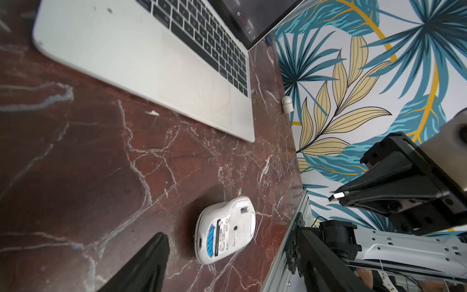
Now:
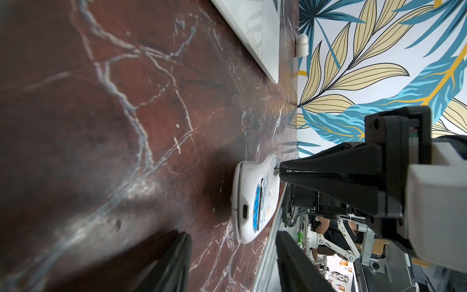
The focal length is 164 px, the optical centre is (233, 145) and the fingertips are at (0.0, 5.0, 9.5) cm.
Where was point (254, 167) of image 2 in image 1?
[213, 211]
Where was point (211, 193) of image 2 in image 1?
[189, 224]
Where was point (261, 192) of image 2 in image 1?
[219, 229]
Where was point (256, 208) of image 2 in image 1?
[211, 241]
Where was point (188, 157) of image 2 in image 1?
[173, 199]
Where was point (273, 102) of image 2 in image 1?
[255, 155]
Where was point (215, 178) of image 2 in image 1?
[193, 214]
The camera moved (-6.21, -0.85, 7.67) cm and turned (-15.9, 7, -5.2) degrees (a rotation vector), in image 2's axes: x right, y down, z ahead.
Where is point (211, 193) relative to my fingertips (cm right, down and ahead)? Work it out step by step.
Match in image 1: (189, 224)
Lens distortion: small
Without the rotation = (189, 224) rotated by (15.9, -7, 5.2) degrees = (167, 171)
Disparity in x = 167 − 211 = -44 px
Pixels from centre = 167 − 233 = -66 px
Depth = (focal length × move right − pixels from centre × move ahead) ÷ disparity = (164 × (-6.21) − (-66) × 7.67) ÷ (-44) = (-1018.44 − (-506.22)) ÷ (-44) = -512.22 ÷ (-44) = 11.6 cm
Right of the camera = (x − centre x) × depth ÷ focal length = (211 − 233) × 11.6 ÷ 164 = -1.6 cm
Down from the camera = (y − centre y) × depth ÷ focal length = (193 − 145) × 11.6 ÷ 164 = 3.4 cm
From the fingertips = (right, down, depth) − fingertips = (-1.6, 3.4, 11.6) − (0.0, 5.0, 9.5) = (-1.6, -1.6, 2.1) cm
Between the fingers? no
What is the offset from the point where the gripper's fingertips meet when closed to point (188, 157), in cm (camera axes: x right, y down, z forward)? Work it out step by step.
Match in image 1: (173, 199)
Lens distortion: small
Without the rotation = (173, 199) rotated by (15.9, -7, 5.2) degrees = (150, 147)
Disparity in x = 150 − 188 = -38 px
Pixels from centre = 150 − 233 = -83 px
Depth = (focal length × move right − pixels from centre × move ahead) ÷ disparity = (164 × (-6.21) − (-83) × 7.67) ÷ (-38) = (-1018.44 − (-636.61)) ÷ (-38) = -381.83 ÷ (-38) = 10.0 cm
Right of the camera = (x − centre x) × depth ÷ focal length = (188 − 233) × 10.0 ÷ 164 = -2.7 cm
Down from the camera = (y − centre y) × depth ÷ focal length = (157 − 145) × 10.0 ÷ 164 = 0.7 cm
From the fingertips = (right, down, depth) − fingertips = (-2.7, 0.7, 10.0) − (0.0, 5.0, 9.5) = (-2.7, -4.3, 0.5) cm
Between the fingers? no
